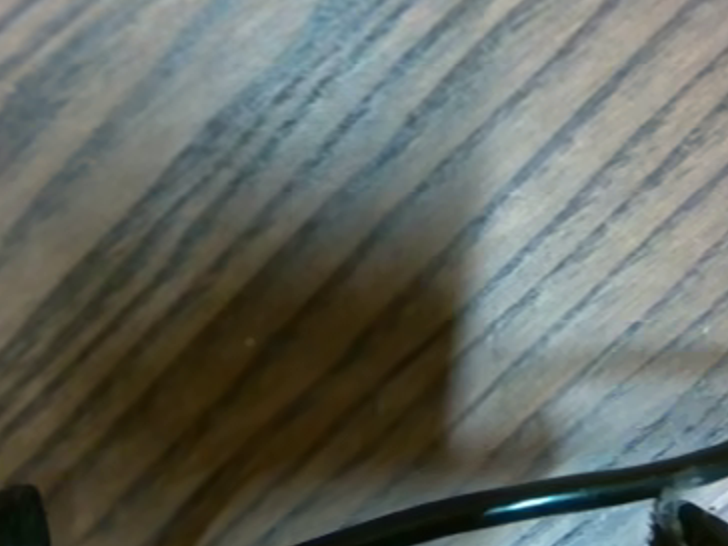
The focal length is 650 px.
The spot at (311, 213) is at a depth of 108 millimetres.
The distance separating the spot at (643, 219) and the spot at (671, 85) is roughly 23 millimetres.
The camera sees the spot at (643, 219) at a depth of 112 millimetres.
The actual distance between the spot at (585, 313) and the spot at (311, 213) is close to 50 millimetres.
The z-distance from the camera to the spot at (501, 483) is 113 millimetres.
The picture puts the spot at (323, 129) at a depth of 107 millimetres.
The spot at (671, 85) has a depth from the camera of 111 millimetres.
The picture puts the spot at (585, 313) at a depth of 112 millimetres.
